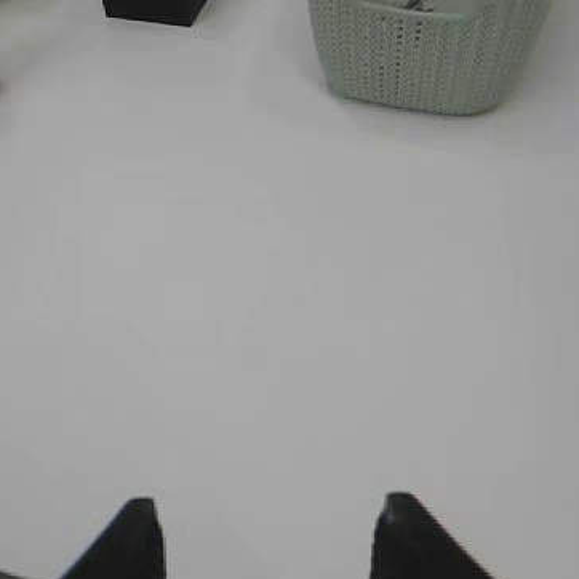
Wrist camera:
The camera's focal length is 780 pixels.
Tell me how the hand must move, in its own frame, to be at the pen holder near column 450, row 56. Give it in mm. 120 millimeters to the right, 39 millimeters up and 403 millimeters forward to reach the pen holder near column 450, row 56.
